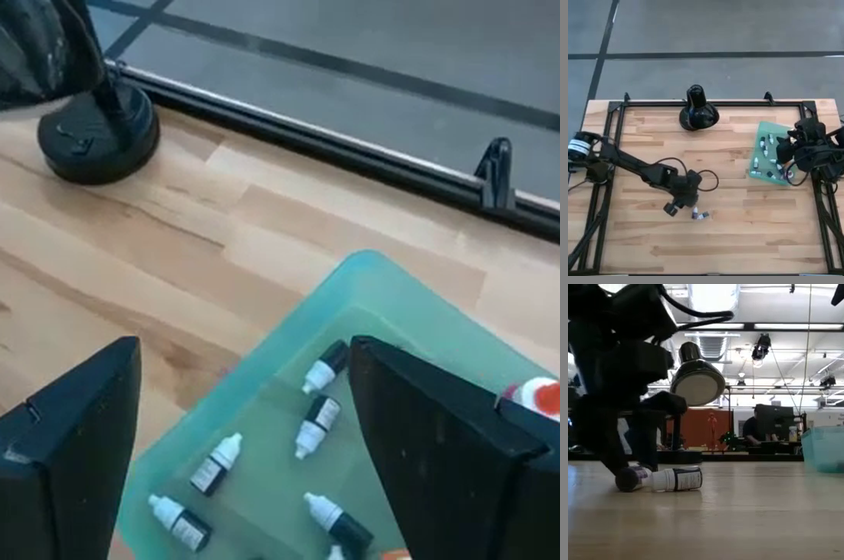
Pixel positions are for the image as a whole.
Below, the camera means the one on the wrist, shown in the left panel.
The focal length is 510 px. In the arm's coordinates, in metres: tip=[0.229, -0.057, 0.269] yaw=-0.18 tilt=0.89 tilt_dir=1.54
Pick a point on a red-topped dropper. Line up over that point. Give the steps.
Red-topped dropper: at (549, 400)
Spot straight below the gripper: (298, 503)
Offset right in the picture ≈ 0.139 m
Offset up in the picture ≈ 0.039 m
Picture right, in the arm's axes = (cos(yaw), sin(yaw)) = (cos(-0.18), sin(-0.18)) = (0.984, -0.179)
Picture up, in the arm's axes = (-sin(yaw), cos(yaw)) = (0.179, 0.984)
Move = offset right * picture right + offset up * picture up = 0.139 * (0.984, -0.179) + 0.039 * (0.179, 0.984) = (0.144, 0.013) m
Target = tip + move = (0.229, -0.057) + (0.144, 0.013) = (0.373, -0.044) m
Length of the move = sqrt(0.144^2 + 0.013^2) = 0.145 m
Lined up to begin with (within 0.02 m)? 0.145 >= 0.02, so no
